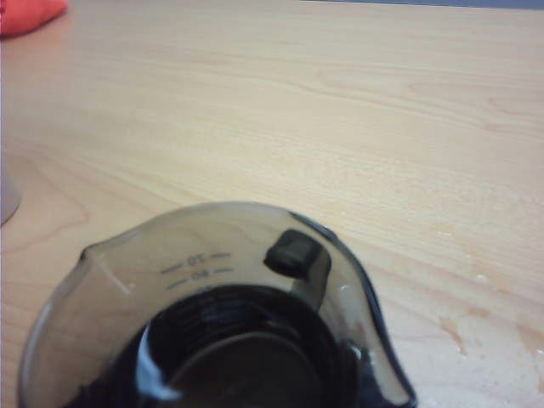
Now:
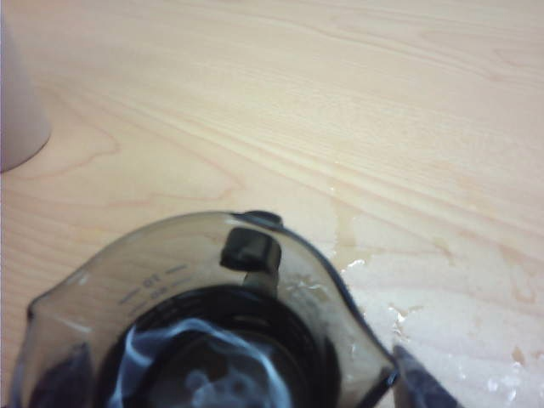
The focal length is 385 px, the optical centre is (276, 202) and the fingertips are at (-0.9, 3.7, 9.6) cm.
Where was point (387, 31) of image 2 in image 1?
[373, 85]
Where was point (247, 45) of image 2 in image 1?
[231, 105]
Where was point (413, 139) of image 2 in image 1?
[408, 199]
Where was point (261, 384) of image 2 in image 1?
out of view
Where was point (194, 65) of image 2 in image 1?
[174, 127]
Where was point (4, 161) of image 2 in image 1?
out of view
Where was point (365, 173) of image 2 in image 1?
[356, 239]
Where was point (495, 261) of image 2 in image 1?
[515, 347]
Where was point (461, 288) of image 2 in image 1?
[477, 384]
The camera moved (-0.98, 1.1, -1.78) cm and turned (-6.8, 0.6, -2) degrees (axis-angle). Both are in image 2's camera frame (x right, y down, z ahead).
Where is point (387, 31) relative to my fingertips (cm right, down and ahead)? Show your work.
Match in image 1: (373, 85)
Lens distortion: small
Corrected for the turn = (373, 85) rotated by (6.8, -0.6, 2) degrees = (378, 37)
Shift in x = 378 − 387 = -9 px, too small to triangulate
Estimated depth ≈ 27.7 cm
Right of the camera = (x − centre x) × depth / focal length = (387 − 276) × 27.7 / 385 = 8.0 cm
Down from the camera = (y − centre y) × depth / focal length = (31 − 202) × 27.7 / 385 = -12.3 cm
Offset = (right, down, depth) − fingertips = (8.0, -12.3, 27.7) − (-0.9, 3.7, 9.6) = (8.9, -16.0, 18.1) cm
Between the fingers? no
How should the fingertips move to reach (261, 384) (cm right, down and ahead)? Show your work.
Match in image 1: out of view, so can't triangulate
Estimated depth ≈ 10.5 cm
Right of the camera = (x − centre x) × depth / focal length = (261 − 276) × 10.5 / 385 = -0.4 cm
Down from the camera = (y − centre y) × depth / focal length = (384 − 202) × 10.5 / 385 = 5.0 cm
Offset = (right, down, depth) − fingertips = (-0.4, 5.0, 10.5) − (-0.9, 3.7, 9.6) = (0.5, 1.3, 0.9) cm
Between the fingers? maybe
